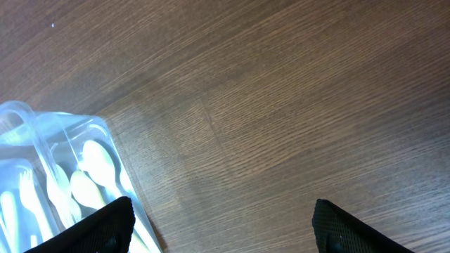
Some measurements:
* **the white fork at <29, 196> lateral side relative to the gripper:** Left.
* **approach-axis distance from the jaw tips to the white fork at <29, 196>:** 16.9 cm.
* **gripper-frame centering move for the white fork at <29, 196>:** Left 26.8 cm, then down 14.7 cm.
